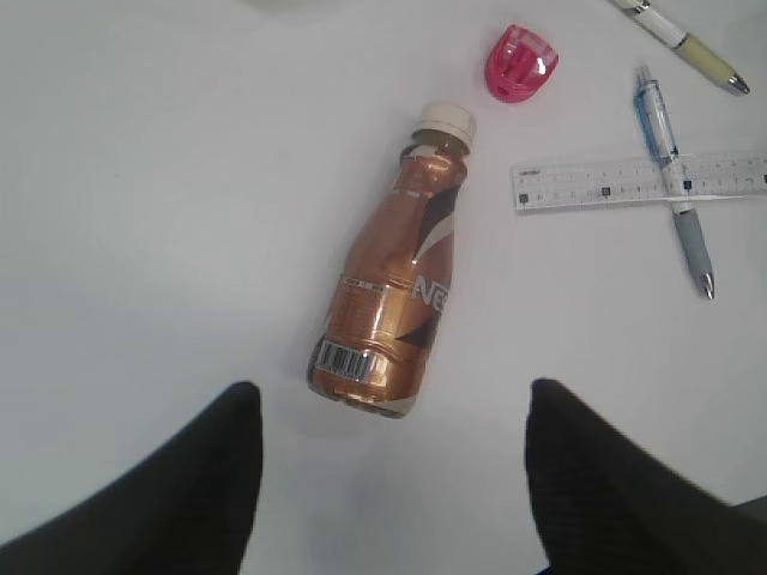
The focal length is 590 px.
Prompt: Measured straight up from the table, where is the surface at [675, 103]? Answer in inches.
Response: It's 0.0 inches up.

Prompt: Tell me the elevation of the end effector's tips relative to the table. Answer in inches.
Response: The drop is 8.4 inches.

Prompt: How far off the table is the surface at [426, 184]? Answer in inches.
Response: Its height is 1.8 inches.

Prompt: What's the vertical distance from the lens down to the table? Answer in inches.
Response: The camera is at 13.2 inches.

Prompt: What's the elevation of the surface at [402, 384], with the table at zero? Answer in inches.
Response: Its height is 2.1 inches.

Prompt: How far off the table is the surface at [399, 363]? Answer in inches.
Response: It's 2.2 inches up.

